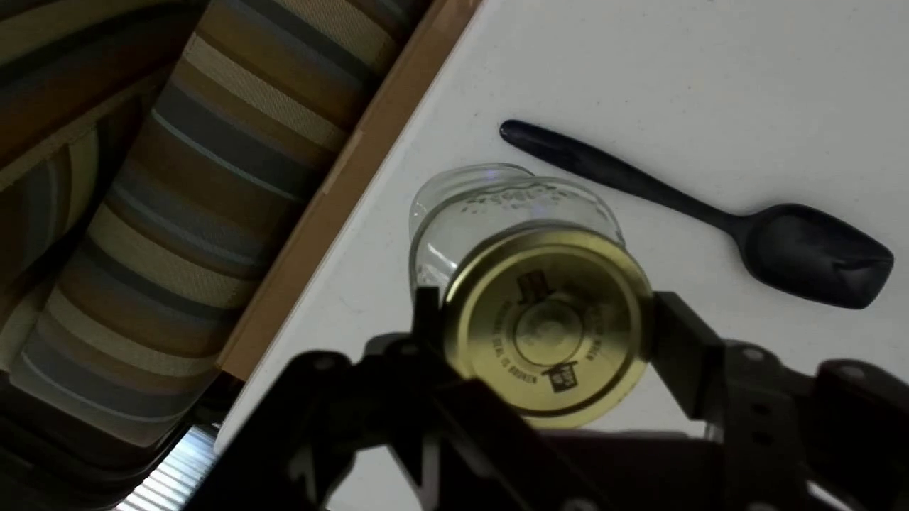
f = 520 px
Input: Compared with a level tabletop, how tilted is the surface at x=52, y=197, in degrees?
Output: 83 deg
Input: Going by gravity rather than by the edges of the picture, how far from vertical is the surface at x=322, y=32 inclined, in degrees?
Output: 80 deg
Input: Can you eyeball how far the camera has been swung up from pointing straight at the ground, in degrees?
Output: 14 deg
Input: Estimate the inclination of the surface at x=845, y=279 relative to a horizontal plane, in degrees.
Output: 19 deg
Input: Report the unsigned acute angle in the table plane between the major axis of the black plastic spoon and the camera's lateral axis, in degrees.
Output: 23 deg
